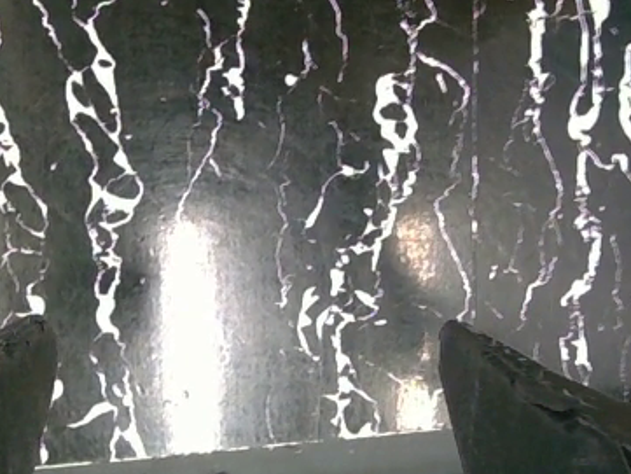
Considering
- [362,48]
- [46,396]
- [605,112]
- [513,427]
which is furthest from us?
[605,112]

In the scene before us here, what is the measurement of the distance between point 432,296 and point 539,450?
296 mm

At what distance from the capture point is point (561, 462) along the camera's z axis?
0.095 metres

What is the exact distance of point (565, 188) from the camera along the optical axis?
1.404 ft

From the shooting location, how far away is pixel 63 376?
0.324 metres

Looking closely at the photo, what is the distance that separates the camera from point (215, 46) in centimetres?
35.0

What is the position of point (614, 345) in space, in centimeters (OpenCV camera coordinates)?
(18.8, 6.9, 44.2)

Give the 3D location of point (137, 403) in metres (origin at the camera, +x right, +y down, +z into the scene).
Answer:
(-0.090, 0.084, 0.337)

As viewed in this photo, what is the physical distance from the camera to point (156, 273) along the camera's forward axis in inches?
13.39

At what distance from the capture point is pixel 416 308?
0.392 meters

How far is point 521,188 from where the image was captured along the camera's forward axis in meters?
0.417

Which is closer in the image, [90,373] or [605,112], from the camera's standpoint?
[90,373]

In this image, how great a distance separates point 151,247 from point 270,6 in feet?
0.465

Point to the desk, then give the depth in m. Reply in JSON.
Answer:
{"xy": [224, 84], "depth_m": 0.352}

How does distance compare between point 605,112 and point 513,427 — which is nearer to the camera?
point 513,427

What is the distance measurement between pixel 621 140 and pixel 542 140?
5.9 centimetres

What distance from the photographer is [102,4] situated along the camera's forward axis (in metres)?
0.330

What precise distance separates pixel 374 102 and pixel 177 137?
11.2 cm
